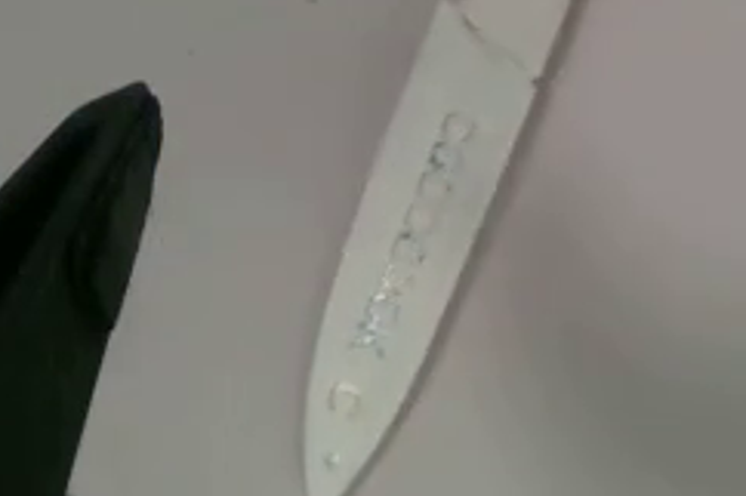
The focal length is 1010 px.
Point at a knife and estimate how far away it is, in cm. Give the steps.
Pixel: (494, 32)
Opposite edges: (417, 55), (530, 103)
Size in the image = √((530 - 417)² + (103 - 55)²) = 123 px
Actual size ≈ 2.7 cm
Distance = focal length · actual size / size in the image = 1010 · 2.7 / 123 = 22.2 cm
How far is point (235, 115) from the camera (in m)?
0.228
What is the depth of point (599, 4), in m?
0.224
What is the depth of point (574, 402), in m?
0.220
